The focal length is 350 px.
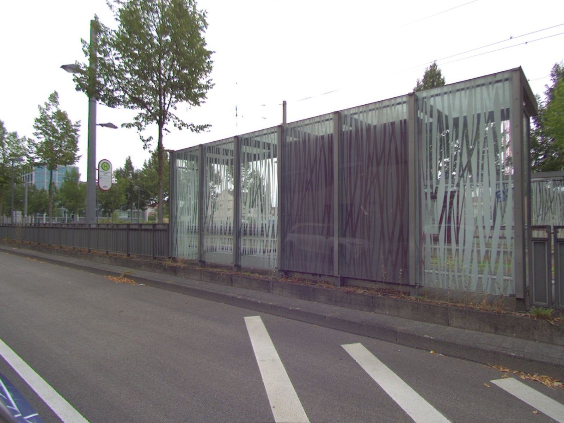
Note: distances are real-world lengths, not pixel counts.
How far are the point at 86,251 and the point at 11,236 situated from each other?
9.52 metres

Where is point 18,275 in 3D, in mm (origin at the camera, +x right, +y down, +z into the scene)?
(-7364, 1750, 9859)

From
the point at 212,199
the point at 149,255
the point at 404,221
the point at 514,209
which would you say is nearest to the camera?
the point at 514,209

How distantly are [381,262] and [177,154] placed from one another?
18.6 ft

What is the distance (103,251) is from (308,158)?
8.30 meters

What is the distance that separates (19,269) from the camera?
11.2 metres

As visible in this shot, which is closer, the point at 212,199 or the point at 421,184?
the point at 421,184

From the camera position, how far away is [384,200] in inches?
201

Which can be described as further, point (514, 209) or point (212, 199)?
point (212, 199)

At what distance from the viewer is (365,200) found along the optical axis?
5.30 metres

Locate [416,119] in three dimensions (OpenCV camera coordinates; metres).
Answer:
(1.83, -1.21, 4.76)

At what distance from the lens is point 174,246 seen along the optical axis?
865 centimetres

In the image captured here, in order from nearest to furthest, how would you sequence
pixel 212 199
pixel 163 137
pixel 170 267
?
pixel 212 199
pixel 170 267
pixel 163 137

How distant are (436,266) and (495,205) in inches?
39.7

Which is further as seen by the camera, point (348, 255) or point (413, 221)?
point (348, 255)

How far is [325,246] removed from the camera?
19.0 feet

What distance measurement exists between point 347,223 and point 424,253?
1.26 m

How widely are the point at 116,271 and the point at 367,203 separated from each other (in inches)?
280

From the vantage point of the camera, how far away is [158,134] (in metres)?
9.88

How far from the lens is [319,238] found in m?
5.84

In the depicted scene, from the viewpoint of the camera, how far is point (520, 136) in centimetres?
390

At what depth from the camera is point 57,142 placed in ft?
50.5

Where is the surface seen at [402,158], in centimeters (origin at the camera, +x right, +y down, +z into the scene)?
(169, -73, 495)
